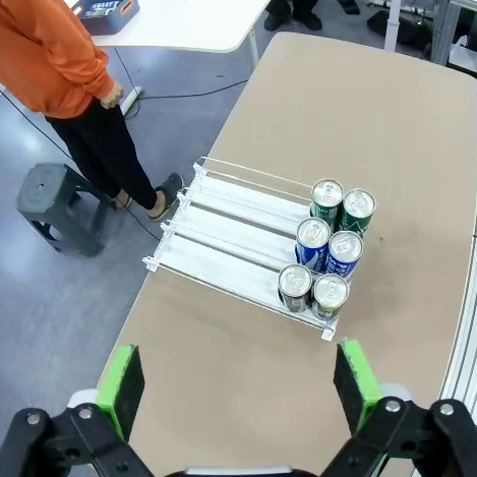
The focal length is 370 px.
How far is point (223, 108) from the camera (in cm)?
208.3
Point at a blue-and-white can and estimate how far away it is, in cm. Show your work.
Location: (313, 232)
Edge pixels: (297, 241), (327, 246)
Size in pixels = sqrt((327 - 297)**2 + (246 - 241)**2) = 30 px
True size ~ 4.6 cm
Distance = focal length * true size / size in pixels = 370 * 4.6 / 30 = 56.7 cm
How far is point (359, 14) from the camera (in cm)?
230.8
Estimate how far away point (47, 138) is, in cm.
223.3
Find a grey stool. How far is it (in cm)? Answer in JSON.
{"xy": [51, 186], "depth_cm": 148.4}
